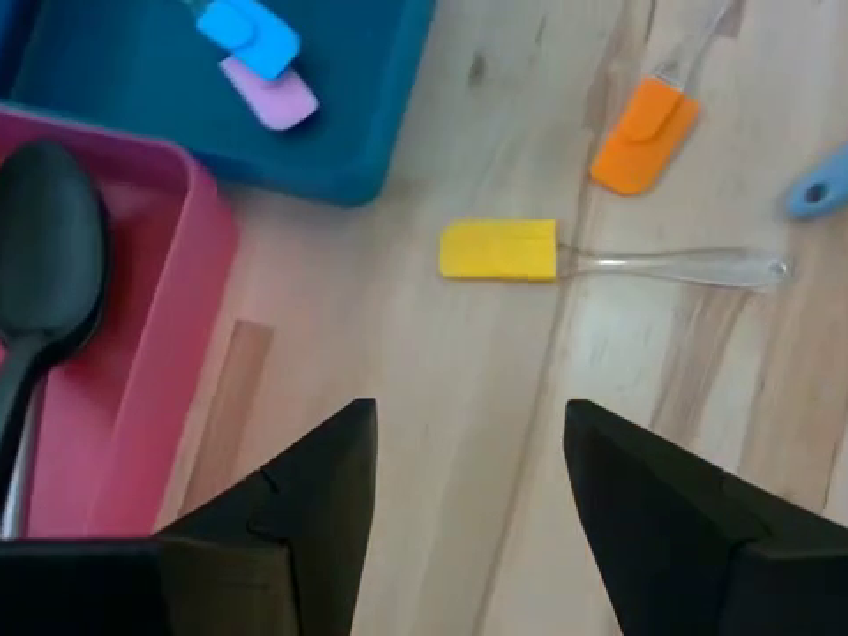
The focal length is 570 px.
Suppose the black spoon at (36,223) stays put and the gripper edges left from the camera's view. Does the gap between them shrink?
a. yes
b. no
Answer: a
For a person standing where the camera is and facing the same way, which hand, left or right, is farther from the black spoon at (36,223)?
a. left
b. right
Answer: b
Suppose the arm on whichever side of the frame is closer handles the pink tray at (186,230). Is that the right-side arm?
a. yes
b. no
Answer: b
